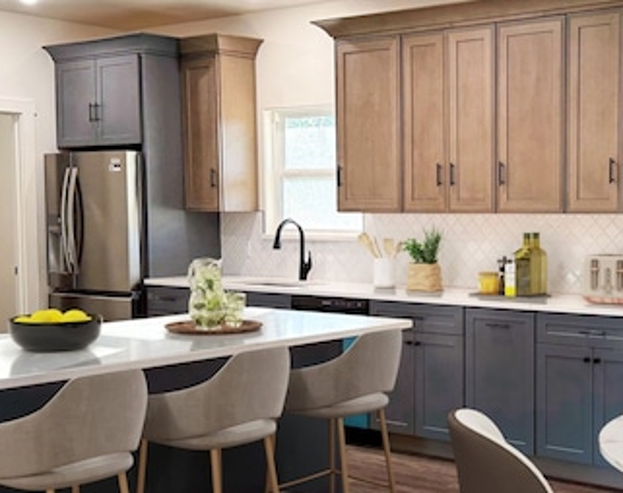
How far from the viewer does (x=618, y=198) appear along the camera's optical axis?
212 inches

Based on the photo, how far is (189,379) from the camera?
4.22m

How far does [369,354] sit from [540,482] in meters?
2.10

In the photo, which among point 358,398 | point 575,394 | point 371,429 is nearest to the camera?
point 358,398

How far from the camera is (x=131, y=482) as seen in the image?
4.12 meters

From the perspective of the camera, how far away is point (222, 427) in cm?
373

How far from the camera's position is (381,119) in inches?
250

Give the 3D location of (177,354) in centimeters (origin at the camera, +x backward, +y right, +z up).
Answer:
(-373, -45, -36)

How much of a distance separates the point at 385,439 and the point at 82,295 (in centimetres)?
345

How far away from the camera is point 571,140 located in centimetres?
554

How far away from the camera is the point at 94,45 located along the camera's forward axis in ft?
24.3

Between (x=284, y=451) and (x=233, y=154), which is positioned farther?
(x=233, y=154)

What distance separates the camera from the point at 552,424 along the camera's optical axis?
536cm

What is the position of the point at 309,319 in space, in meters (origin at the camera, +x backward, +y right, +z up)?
(-4.69, -0.01, -0.31)

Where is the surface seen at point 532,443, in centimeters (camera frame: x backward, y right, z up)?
(-546, 112, -100)

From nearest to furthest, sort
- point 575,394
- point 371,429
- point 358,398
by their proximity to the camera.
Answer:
point 358,398 → point 575,394 → point 371,429

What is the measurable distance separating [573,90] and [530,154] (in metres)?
0.40

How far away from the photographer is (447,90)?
6035 millimetres

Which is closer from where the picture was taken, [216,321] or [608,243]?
[216,321]

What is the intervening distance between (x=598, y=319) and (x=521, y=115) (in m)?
1.21

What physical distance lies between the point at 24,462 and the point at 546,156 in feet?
11.0

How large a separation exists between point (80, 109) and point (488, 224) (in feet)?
9.76

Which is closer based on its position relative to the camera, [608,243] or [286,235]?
[608,243]
